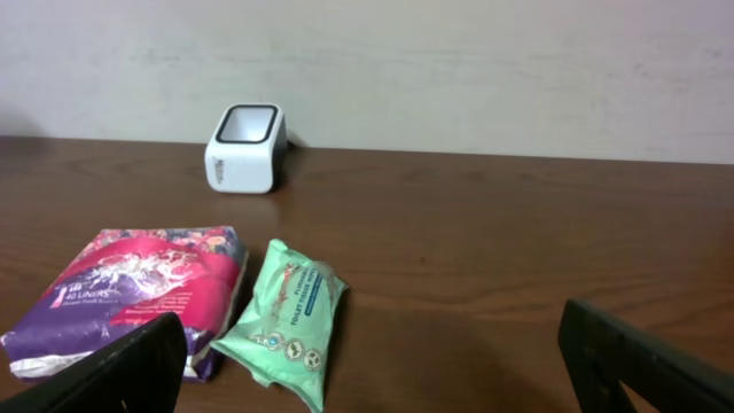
How far ahead of the fingertips, along the gripper's axis, is the packet @ (276, 340)? No need to be exact.

about 112 mm

How far ahead of the fingertips, along the gripper's axis, is the white box-shaped barcode scanner @ (248, 143)? No need to be exact.

about 381 mm

My fingers vs the packet @ (276, 340): how far apart, left to right? No need to be exact.

57 mm to the left

The white box-shaped barcode scanner @ (248, 143) sits on which side of the fingers, left or right?

left

